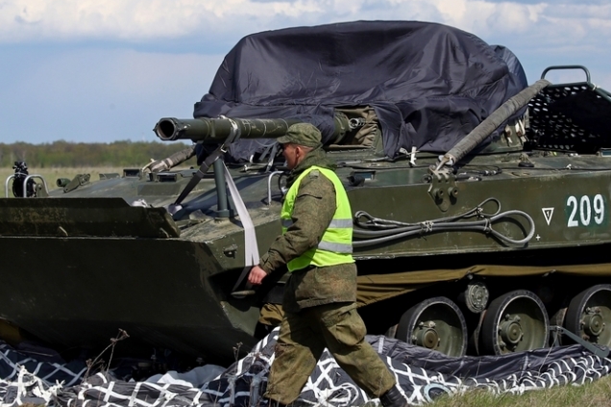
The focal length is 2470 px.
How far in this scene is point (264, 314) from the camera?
1542 cm

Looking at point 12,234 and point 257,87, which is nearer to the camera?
point 12,234

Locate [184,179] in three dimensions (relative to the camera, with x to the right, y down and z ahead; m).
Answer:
(-0.85, -0.17, 17.40)

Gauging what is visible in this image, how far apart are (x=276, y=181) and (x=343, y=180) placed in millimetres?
662

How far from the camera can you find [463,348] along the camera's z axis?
1756cm

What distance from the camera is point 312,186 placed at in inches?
526

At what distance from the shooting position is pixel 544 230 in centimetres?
1771

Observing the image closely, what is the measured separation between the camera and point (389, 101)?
60.8ft

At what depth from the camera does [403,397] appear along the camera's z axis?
1379 cm

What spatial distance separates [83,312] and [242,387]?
4.82ft

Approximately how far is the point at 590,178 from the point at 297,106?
227 cm

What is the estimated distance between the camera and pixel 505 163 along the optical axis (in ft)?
61.7

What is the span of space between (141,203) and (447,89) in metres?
4.21

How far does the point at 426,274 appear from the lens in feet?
54.2

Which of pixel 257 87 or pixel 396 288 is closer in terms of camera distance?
pixel 396 288

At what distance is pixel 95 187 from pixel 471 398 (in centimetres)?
450

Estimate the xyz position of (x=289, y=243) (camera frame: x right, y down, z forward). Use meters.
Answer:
(-0.08, 0.22, 13.18)

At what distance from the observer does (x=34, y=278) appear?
16051 mm

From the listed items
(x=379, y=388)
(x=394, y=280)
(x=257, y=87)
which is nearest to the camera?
(x=379, y=388)

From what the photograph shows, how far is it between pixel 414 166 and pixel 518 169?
117cm

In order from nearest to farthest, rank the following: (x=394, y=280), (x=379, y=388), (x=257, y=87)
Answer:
1. (x=379, y=388)
2. (x=394, y=280)
3. (x=257, y=87)

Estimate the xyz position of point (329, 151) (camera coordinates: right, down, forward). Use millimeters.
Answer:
(183, -388, 18487)

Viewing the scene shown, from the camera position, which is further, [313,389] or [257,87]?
[257,87]
